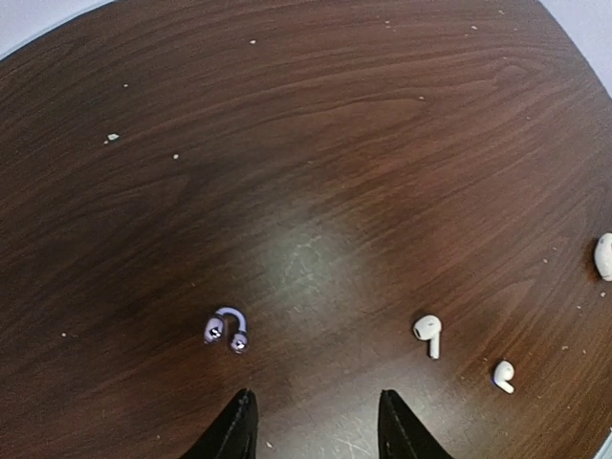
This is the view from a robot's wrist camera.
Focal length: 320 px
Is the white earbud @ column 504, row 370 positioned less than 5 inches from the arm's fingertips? no
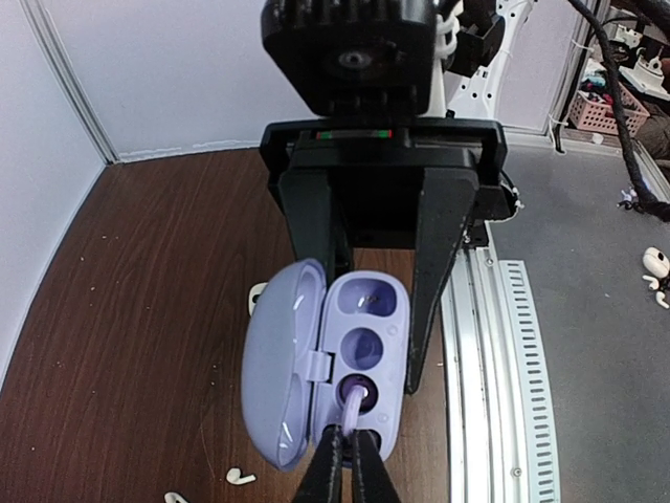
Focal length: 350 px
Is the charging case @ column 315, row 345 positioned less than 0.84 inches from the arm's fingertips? no
